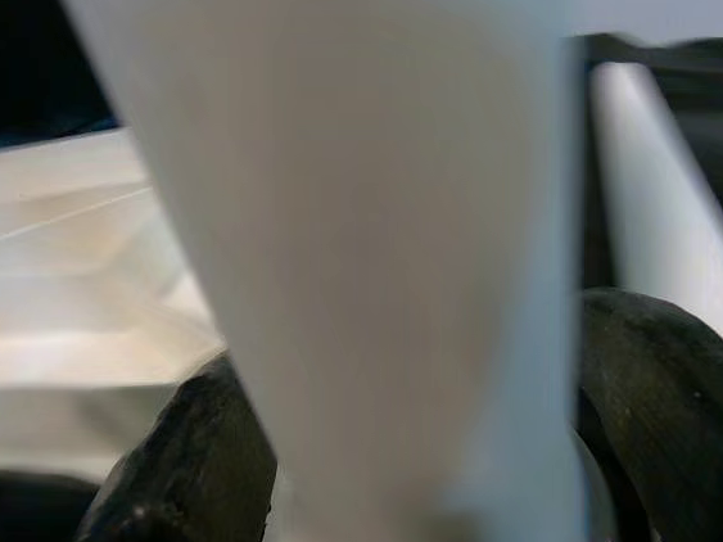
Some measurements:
sensor-to-spot at x=154, y=511 distance (meters) = 0.06
camera-to-spot at x=606, y=364 distance (meters) = 0.08
the spot at x=597, y=294 distance from lens (meters) = 0.07
the spot at x=658, y=373 z distance from camera (meters) = 0.07
depth of the spot at x=691, y=464 (meters) = 0.06
the spot at x=694, y=488 depth (from camera) (meters) = 0.06
the spot at x=664, y=432 range from camera (meters) = 0.07
